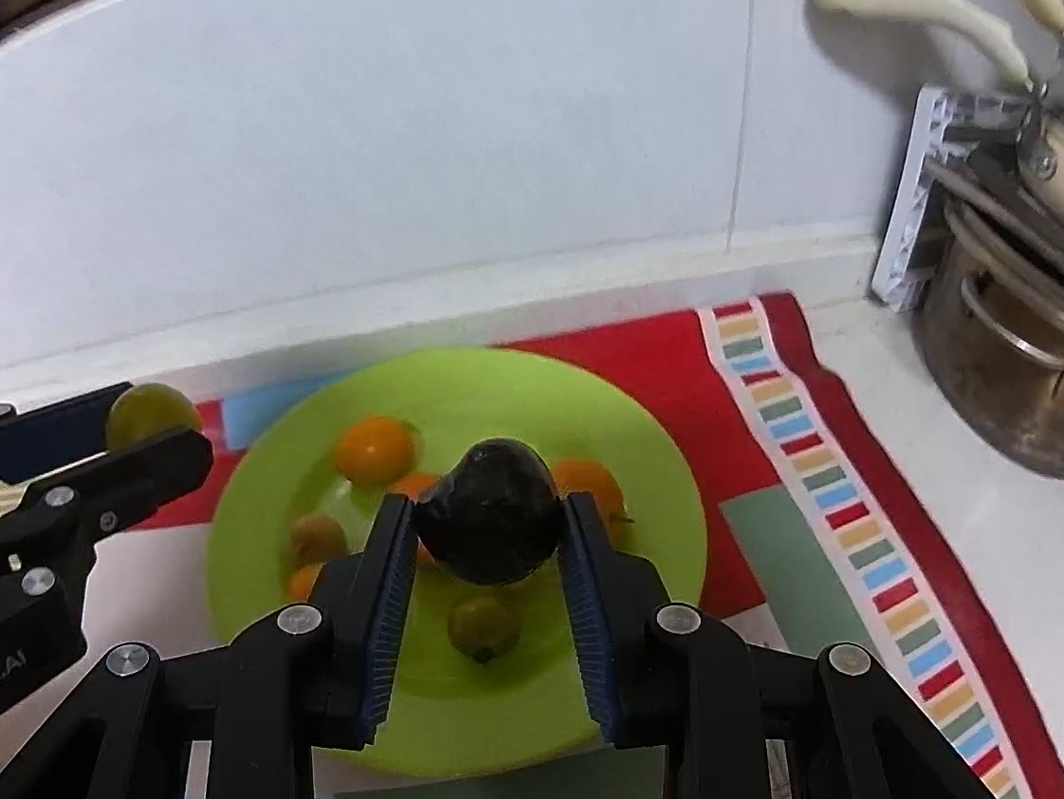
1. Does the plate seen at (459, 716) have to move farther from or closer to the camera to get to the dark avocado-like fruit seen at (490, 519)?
closer
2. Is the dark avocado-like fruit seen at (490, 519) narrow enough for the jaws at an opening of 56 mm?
yep
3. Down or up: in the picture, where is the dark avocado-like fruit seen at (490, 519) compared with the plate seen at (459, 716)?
up
